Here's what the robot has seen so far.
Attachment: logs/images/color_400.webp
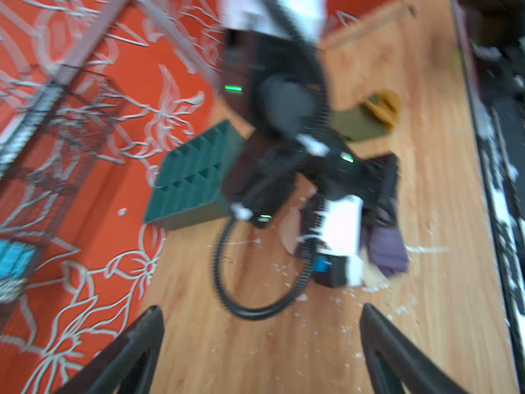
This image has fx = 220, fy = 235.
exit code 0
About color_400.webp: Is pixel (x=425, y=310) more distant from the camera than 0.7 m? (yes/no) No
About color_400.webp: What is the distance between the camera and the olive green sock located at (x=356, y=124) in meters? 0.42 m
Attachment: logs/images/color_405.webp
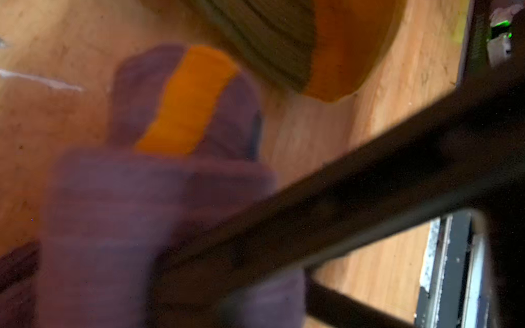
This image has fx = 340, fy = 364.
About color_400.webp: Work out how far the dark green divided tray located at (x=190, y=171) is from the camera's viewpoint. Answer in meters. 0.63 m
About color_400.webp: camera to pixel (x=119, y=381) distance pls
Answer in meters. 0.07 m
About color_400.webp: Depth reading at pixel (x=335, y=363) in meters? 0.30 m
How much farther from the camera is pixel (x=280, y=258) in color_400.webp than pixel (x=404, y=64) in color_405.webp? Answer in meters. 0.25 m
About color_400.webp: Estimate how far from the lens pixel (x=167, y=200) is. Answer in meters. 0.64 m
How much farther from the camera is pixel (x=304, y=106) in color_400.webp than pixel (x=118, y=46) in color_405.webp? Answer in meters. 0.08 m
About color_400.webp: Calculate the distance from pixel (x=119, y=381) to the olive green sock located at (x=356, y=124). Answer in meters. 0.45 m
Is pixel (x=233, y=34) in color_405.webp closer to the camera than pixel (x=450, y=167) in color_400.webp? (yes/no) Yes
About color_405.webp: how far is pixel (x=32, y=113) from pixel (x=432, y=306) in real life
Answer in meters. 0.18 m
